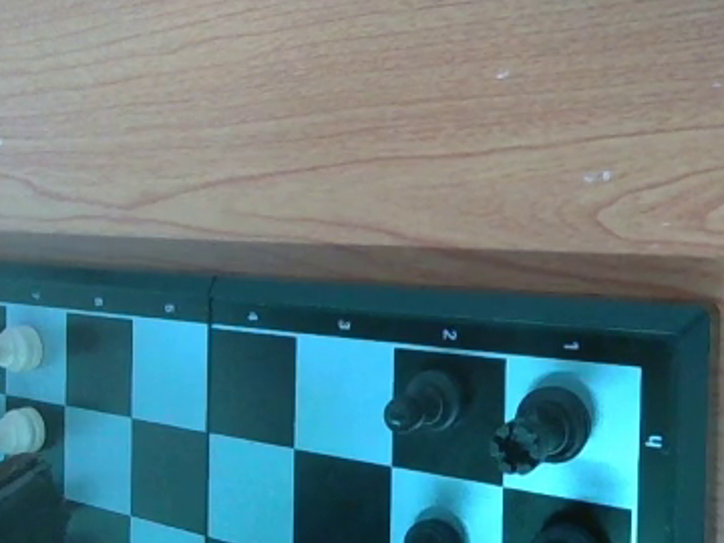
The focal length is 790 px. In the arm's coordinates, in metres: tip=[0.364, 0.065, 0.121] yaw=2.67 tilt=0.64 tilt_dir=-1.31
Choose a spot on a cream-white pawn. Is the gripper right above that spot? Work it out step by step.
Cream-white pawn: at (21, 433)
Spot straight below the gripper: (634, 388)
Gap right in the image ≈ -0.205 m
Gap up in the image ≈ -0.032 m
Image right, in the arm's axes = (cos(yaw), sin(yaw)) = (cos(2.67), sin(2.67)) = (-0.891, 0.454)
Image up, in the arm's axes = (-sin(yaw), cos(yaw)) = (-0.454, -0.891)
Move = gap right × image right + gap up × image up = -0.205 × (-0.891, 0.454) + (-0.032) × (-0.454, -0.891) = (0.197, -0.065) m
Target = tip + move = (0.364, 0.065) + (0.197, -0.065) = (0.561, 0.000) m
Length of the move = √(0.197² + (-0.065)²) = 0.207 m
Lined up (within 0.02 m)? 0.207 ≥ 0.02, so no
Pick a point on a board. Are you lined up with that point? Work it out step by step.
Board: at (240, 487)
Spot straight below the gripper: (634, 388)
Gap right in the image ≈ -0.115 m
Gap up in the image ≈ -0.039 m
Image right, in the arm's axes = (cos(yaw), sin(yaw)) = (cos(2.67), sin(2.67)) = (-0.891, 0.454)
Image up, in the arm's axes = (-sin(yaw), cos(yaw)) = (-0.454, -0.891)
Move = gap right × image right + gap up × image up = -0.115 × (-0.891, 0.454) + (-0.039) × (-0.454, -0.891) = (0.120, -0.017) m
Target = tip + move = (0.364, 0.065) + (0.120, -0.017) = (0.484, 0.048) m
Length of the move = √(0.120² + (-0.017)²) = 0.121 m
Lined up (within 0.02 m)? 0.121 ≥ 0.02, so no
